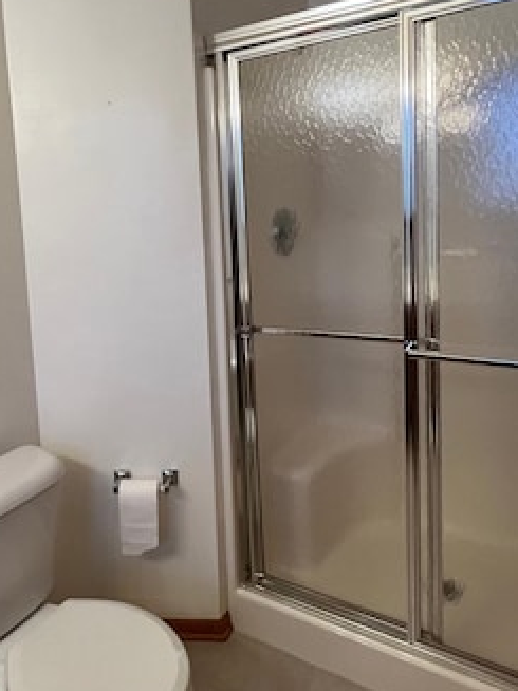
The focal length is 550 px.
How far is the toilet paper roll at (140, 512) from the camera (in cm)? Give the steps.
Edge pixels: (137, 477), (137, 556)
Physical size ≈ 23.7 cm
Apparent size = 556 − 477 = 79 px
Depth = focal length × physical size ÷ apparent size = 550 × 23.7 ÷ 79 = 165.0 cm
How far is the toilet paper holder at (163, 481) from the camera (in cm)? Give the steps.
Edge pixels: (112, 481), (179, 481)
Physical size ≈ 20.9 cm
Apparent size = 179 − 112 = 67 px
Depth = focal length × physical size ÷ apparent size = 550 × 20.9 ÷ 67 = 171.6 cm
